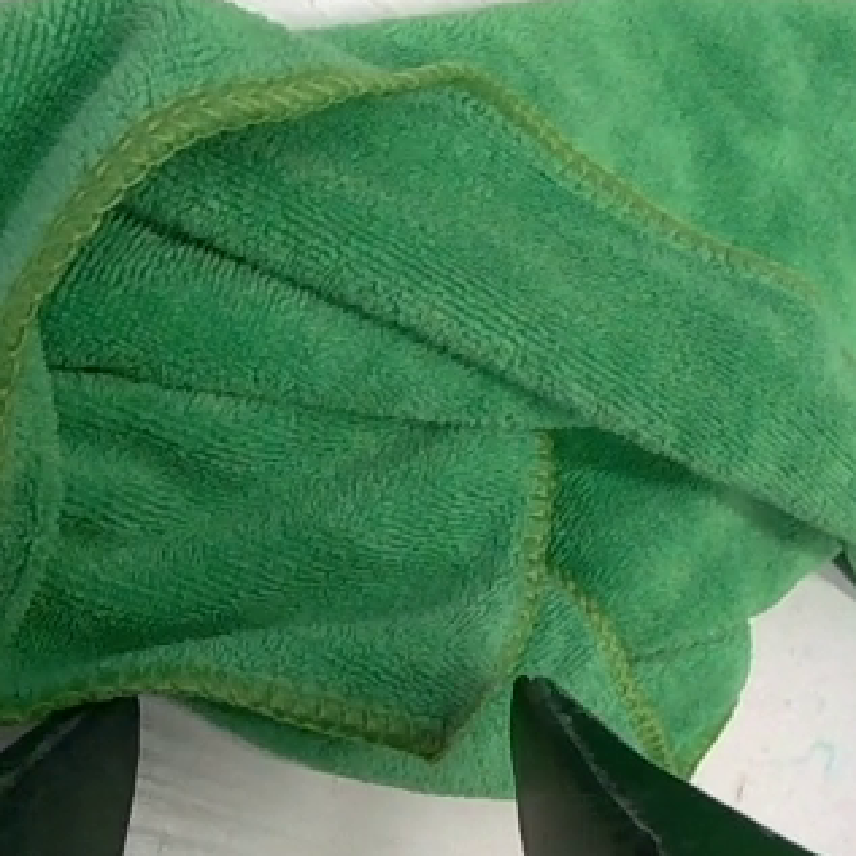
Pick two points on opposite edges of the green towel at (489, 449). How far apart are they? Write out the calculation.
Real size: about 12.8 cm
Edge pixels: (483, 11), (495, 792)
Size in pixels = sqrt((495 - 483)^2 + (792 - 11)^2) = 781 px
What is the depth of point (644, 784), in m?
0.10
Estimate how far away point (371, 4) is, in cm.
16.9
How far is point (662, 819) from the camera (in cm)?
9.4
